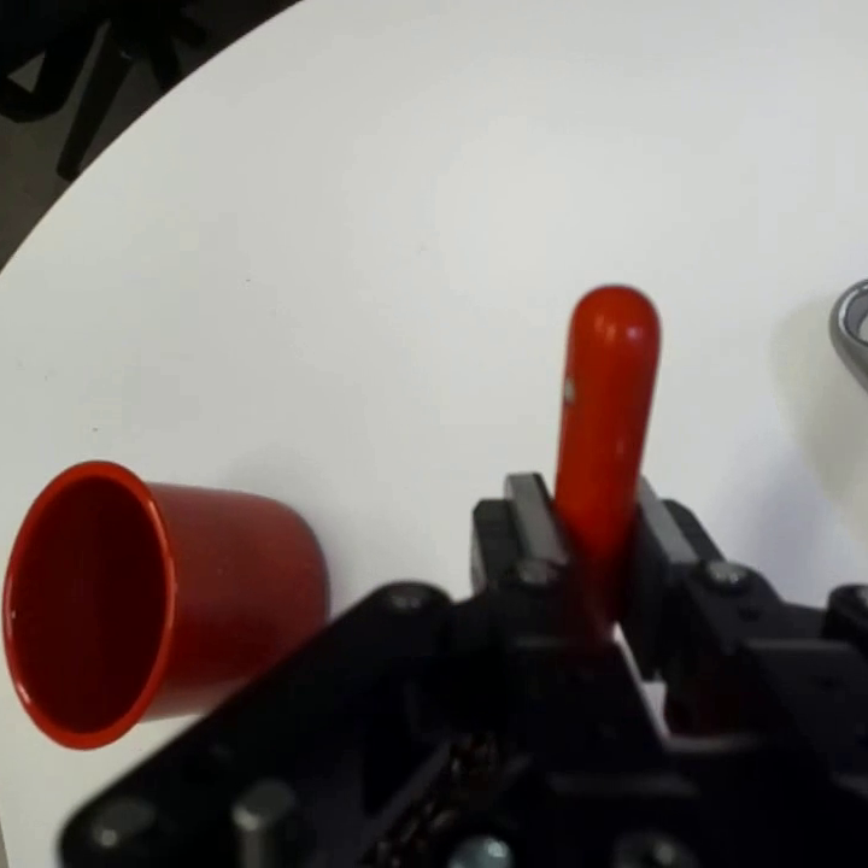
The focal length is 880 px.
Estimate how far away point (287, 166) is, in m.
0.374
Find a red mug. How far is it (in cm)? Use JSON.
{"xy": [166, 574], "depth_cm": 27.1}
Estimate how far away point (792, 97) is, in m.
0.255
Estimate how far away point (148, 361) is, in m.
0.414
